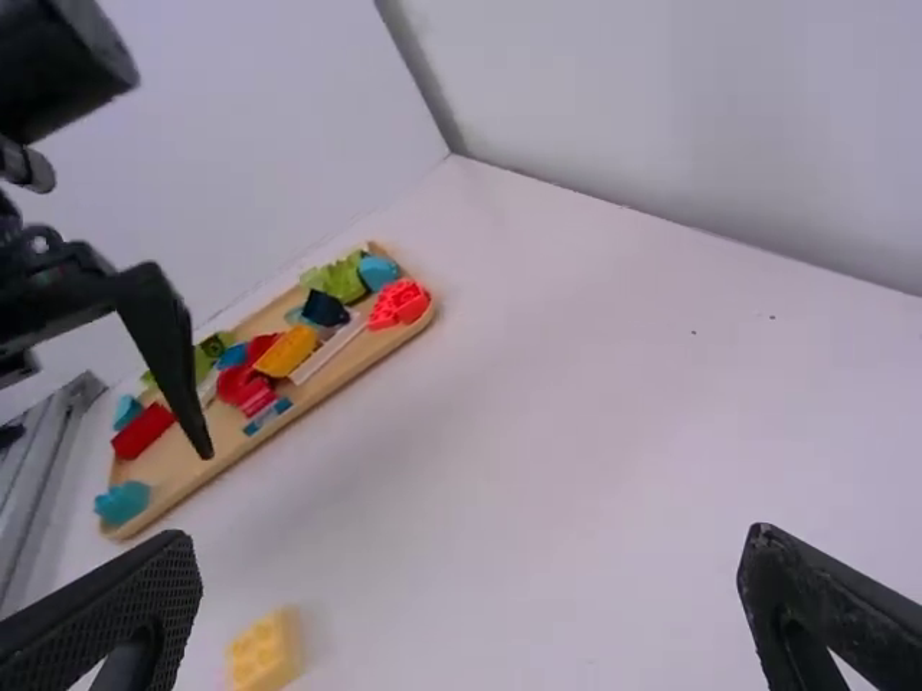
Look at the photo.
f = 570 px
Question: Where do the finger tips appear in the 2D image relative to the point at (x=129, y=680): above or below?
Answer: above

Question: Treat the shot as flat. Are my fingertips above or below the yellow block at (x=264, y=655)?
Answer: above

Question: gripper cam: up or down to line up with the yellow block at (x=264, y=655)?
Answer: down

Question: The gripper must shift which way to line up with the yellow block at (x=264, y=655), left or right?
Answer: left

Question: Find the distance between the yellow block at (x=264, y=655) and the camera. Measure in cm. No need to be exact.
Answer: 32

